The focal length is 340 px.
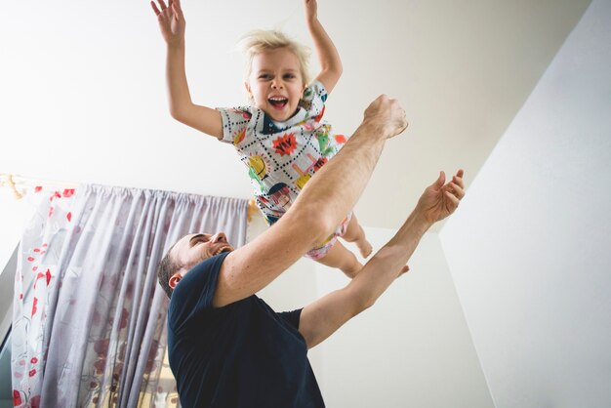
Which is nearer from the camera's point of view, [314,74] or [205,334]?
[205,334]

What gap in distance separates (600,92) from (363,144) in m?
1.16

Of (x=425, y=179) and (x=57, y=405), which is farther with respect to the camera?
(x=425, y=179)

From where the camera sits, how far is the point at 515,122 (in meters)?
1.82

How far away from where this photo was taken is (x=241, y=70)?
1.61m

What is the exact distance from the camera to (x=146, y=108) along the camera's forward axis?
5.76ft

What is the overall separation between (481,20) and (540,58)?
15.0 inches

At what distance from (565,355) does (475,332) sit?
0.71 m

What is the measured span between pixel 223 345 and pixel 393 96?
1.43 m

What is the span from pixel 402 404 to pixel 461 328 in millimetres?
624

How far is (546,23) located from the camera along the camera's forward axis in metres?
1.49

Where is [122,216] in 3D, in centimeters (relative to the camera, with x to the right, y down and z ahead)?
(-113, 8, 212)

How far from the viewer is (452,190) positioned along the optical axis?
107 cm

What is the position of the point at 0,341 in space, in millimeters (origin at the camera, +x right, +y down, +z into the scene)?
(-1649, 742, 1854)

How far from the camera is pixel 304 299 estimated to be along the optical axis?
2.10 m

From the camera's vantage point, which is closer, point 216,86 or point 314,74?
point 314,74

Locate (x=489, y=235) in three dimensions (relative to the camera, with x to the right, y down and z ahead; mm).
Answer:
(1052, 181, 1961)

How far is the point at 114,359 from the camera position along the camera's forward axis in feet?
5.51

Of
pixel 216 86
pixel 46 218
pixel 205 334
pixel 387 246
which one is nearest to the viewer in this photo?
pixel 205 334

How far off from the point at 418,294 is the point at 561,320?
0.90 metres

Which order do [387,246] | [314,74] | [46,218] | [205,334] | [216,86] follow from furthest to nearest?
[46,218]
[216,86]
[314,74]
[387,246]
[205,334]

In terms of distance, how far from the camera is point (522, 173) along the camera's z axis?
173cm

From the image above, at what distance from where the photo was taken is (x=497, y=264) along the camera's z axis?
186 cm
